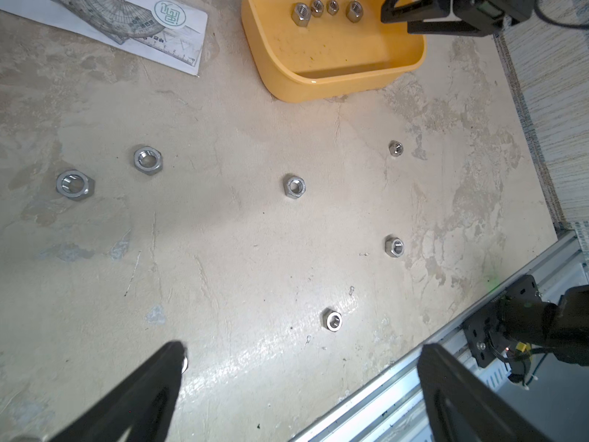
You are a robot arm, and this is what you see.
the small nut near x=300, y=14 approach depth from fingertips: 34.2 cm
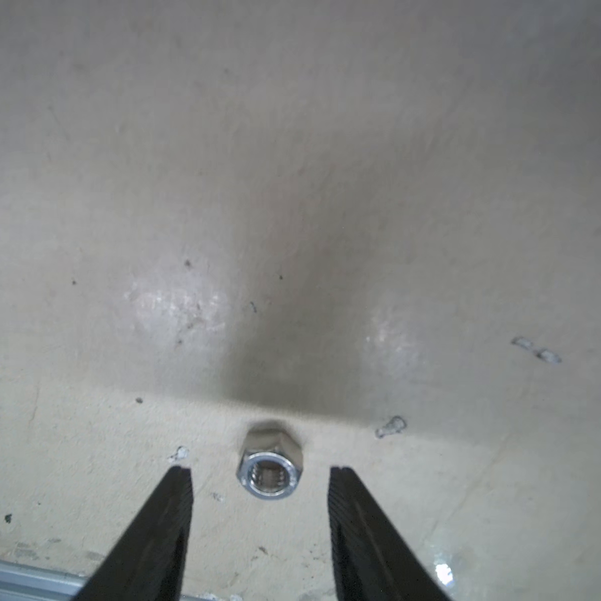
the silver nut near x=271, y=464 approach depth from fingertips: 2.2 cm
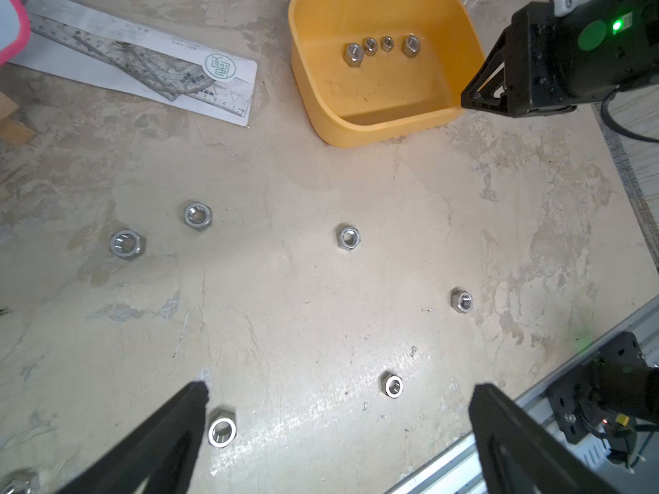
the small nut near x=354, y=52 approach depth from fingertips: 35.7 cm
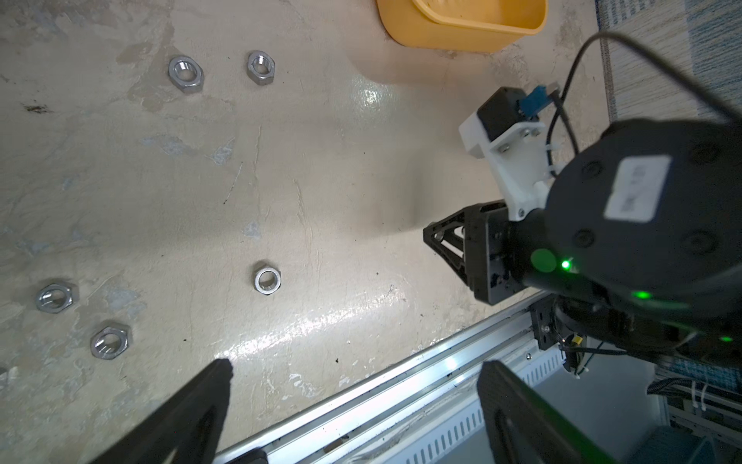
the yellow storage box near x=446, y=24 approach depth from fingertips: 27.0 cm
